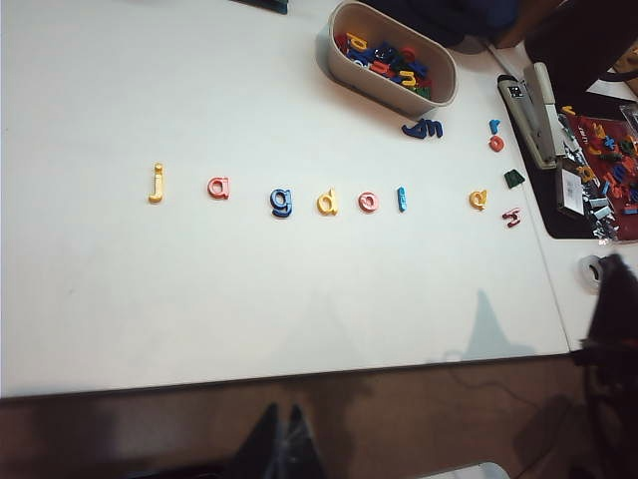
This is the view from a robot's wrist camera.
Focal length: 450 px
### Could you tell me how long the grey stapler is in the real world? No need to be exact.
14 cm

